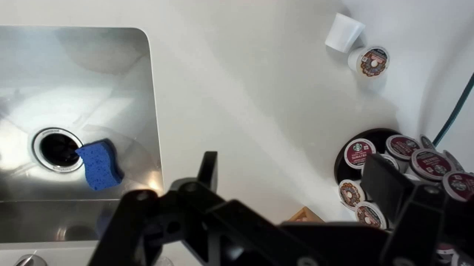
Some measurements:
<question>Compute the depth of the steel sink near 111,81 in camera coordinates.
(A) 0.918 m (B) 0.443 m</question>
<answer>B</answer>
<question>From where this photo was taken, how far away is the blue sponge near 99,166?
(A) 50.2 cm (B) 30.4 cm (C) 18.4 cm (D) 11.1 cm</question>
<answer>A</answer>
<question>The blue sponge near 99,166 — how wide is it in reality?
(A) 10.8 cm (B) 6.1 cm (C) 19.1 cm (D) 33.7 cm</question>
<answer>B</answer>
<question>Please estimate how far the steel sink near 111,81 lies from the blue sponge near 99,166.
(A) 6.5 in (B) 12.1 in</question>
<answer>A</answer>
